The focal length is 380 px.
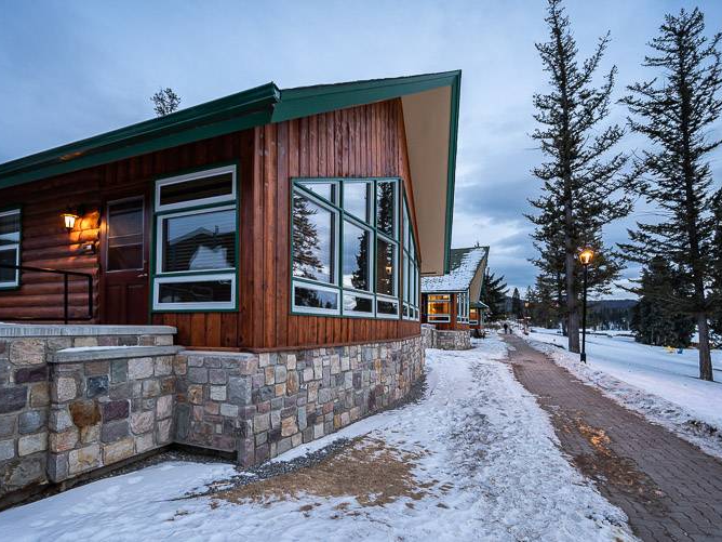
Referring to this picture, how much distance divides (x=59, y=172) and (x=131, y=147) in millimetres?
1706

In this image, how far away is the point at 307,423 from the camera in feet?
16.6

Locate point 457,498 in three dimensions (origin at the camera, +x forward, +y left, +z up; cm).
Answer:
(359, -90, -213)

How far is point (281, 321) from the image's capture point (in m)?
4.66

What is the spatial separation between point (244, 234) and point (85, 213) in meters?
3.41

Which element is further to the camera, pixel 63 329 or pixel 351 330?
pixel 351 330

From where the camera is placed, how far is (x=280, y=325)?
4639 millimetres

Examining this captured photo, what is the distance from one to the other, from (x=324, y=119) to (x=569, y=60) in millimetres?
19155

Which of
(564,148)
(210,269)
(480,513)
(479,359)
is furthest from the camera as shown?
(564,148)

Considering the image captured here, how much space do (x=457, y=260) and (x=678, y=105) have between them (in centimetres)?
1400

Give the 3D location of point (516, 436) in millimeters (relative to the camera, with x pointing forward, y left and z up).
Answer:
(5494, -2210, -2367)

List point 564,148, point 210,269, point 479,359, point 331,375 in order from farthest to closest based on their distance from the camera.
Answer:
point 564,148 → point 479,359 → point 331,375 → point 210,269

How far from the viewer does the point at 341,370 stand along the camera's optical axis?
19.3 ft

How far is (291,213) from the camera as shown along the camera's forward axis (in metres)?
4.95

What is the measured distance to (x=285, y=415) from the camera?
466 centimetres

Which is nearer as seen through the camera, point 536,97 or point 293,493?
point 293,493

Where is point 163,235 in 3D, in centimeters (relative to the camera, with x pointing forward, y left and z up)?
(503, 263, 47)

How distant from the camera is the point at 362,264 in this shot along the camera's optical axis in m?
7.00

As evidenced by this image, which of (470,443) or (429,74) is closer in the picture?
(470,443)

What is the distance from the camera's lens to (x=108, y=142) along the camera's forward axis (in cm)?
463

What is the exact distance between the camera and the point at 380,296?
25.2 feet

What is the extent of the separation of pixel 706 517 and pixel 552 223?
730 inches

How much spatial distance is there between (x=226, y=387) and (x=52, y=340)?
5.51 ft
